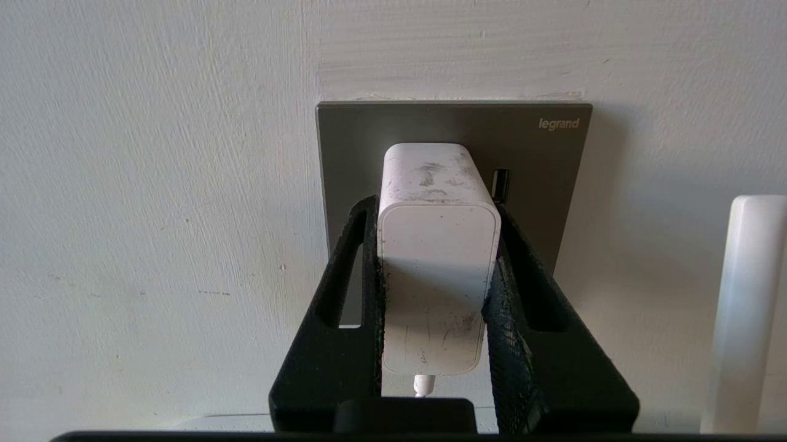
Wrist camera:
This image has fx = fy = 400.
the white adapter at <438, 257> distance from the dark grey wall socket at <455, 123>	52 mm
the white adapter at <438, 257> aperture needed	28 mm
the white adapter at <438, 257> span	70 mm
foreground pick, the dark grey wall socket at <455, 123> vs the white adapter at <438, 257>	the white adapter
